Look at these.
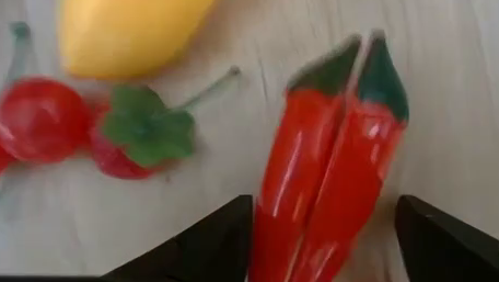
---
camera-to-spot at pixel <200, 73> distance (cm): 11.6
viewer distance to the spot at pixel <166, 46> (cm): 10.2
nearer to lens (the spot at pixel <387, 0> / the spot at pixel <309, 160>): spot at pixel <309, 160>
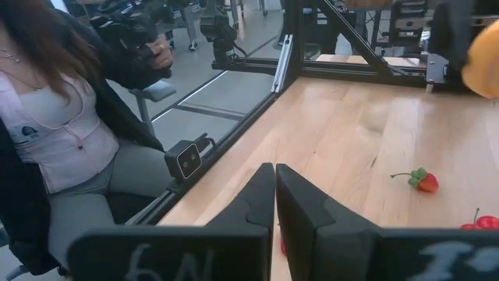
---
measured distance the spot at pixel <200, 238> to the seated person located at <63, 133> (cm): 69.2
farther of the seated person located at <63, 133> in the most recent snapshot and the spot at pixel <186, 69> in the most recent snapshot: spot at pixel <186, 69> in the most recent snapshot
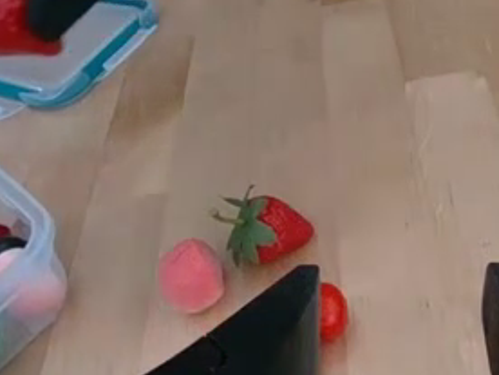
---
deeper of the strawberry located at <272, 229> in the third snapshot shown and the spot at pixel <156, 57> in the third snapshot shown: spot at pixel <156, 57> in the third snapshot shown
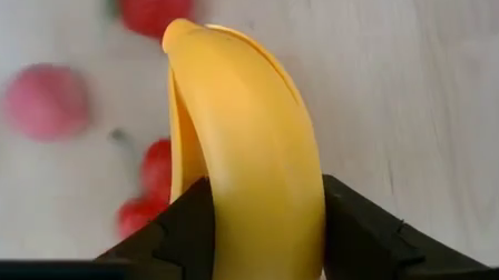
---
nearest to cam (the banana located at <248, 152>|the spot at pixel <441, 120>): banana located at <248, 152>
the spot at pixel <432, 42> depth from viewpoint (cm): 13.3
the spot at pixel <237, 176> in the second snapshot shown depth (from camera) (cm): 40.2
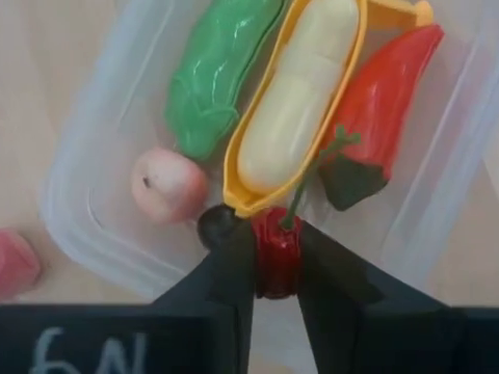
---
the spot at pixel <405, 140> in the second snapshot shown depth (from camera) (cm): 41.9
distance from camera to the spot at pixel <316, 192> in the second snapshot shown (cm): 7.8
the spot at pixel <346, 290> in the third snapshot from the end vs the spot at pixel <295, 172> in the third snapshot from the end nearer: spot at pixel <346, 290> in the third snapshot from the end
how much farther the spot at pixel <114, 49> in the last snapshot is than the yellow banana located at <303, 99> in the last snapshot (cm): 3.0
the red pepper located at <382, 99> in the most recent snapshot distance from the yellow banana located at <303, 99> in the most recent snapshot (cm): 3.4
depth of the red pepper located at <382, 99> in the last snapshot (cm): 14.2
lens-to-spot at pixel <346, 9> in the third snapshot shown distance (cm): 41.0
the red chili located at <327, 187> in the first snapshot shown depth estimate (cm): 7.9
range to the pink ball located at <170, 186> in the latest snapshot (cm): 13.1
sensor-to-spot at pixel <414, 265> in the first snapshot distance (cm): 8.6
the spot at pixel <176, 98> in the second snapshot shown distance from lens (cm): 277.9
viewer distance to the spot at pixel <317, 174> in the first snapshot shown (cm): 8.0
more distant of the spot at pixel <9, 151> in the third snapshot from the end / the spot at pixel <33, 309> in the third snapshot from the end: spot at pixel <9, 151> in the third snapshot from the end
